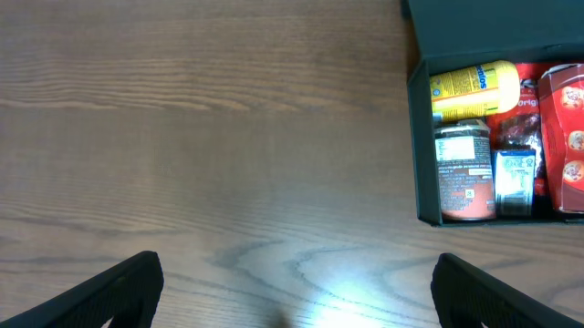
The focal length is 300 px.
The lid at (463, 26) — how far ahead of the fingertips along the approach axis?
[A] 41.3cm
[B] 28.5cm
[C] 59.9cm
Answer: B
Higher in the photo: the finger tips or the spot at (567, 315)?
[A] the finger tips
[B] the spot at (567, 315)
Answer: A
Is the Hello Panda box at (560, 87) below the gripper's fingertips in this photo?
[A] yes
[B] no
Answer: B
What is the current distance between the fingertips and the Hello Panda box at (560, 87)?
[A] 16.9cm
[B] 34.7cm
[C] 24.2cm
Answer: B
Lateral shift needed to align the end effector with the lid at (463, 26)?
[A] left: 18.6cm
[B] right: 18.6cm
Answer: B
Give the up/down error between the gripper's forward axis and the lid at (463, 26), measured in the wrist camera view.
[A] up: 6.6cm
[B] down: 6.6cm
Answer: A
